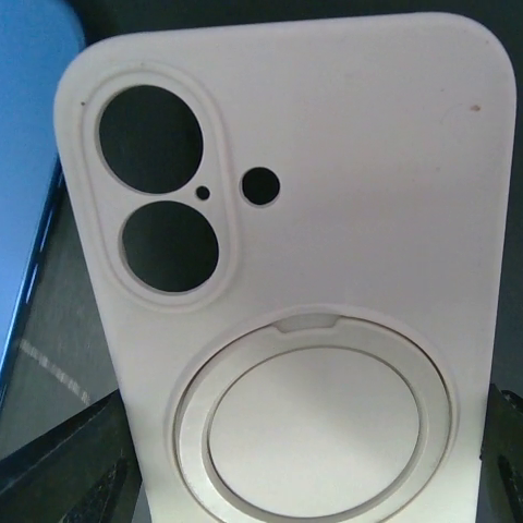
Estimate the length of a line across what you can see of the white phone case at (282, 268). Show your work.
True span ≈ 7.3 cm
Edge pixels: (88, 268), (499, 268)
Span in the image = 499 − 88 = 411 px
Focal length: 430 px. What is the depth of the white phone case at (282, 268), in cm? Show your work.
Depth = focal length × true span / span in the image = 430 × 7.3 / 411 = 7.6 cm
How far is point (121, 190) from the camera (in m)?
0.069
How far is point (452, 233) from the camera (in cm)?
7.6
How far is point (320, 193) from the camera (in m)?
0.073
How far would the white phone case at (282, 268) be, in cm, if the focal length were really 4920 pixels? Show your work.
Depth = focal length × true span / span in the image = 4920 × 7.3 / 411 = 87.4 cm
